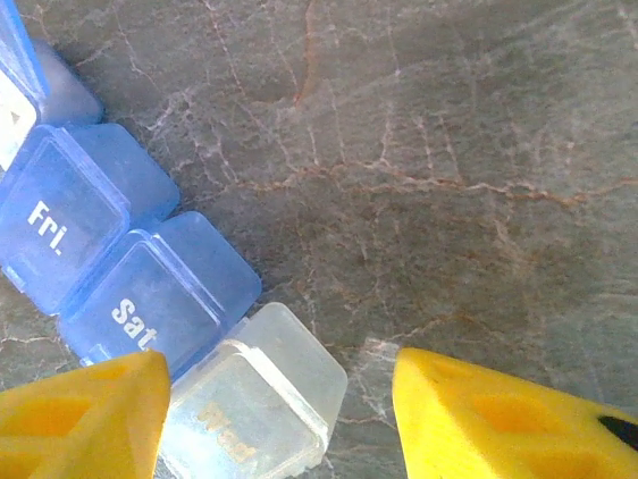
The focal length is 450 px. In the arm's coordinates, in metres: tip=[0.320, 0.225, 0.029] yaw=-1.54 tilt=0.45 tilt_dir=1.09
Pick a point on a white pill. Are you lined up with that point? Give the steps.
White pill: pixel (7, 129)
Going straight down, the gripper lands at: (281, 369)
Offset right in the picture ≈ -0.063 m
Offset up in the picture ≈ 0.049 m
Picture right, in the arm's axes = (cos(yaw), sin(yaw)) = (cos(-1.54), sin(-1.54)) = (0.031, -1.000)
Picture up, in the arm's axes = (-sin(yaw), cos(yaw)) = (1.000, 0.031)
Move = offset right × picture right + offset up × picture up = -0.063 × (0.031, -1.000) + 0.049 × (1.000, 0.031) = (0.047, 0.065) m
Target = tip + move = (0.320, 0.225) + (0.047, 0.065) = (0.367, 0.290) m
Distance to move = √(0.047² + 0.065²) = 0.080 m
Lined up (within 0.02 m)? 0.080 ≥ 0.02, so no
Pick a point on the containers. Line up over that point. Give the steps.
Containers: pixel (105, 262)
Going straight down, the gripper lands at: (281, 369)
Offset right in the picture ≈ -0.034 m
Offset up in the picture ≈ 0.023 m
Picture right, in the arm's axes = (cos(yaw), sin(yaw)) = (cos(-1.54), sin(-1.54)) = (0.031, -1.000)
Picture up, in the arm's axes = (-sin(yaw), cos(yaw)) = (1.000, 0.031)
Move = offset right × picture right + offset up × picture up = -0.034 × (0.031, -1.000) + 0.023 × (1.000, 0.031) = (0.022, 0.035) m
Target = tip + move = (0.320, 0.225) + (0.022, 0.035) = (0.342, 0.260) m
Distance to move = √(0.022² + 0.035²) = 0.041 m
Lined up before the move (within 0.02 m)? 0.041 ≥ 0.02, so no
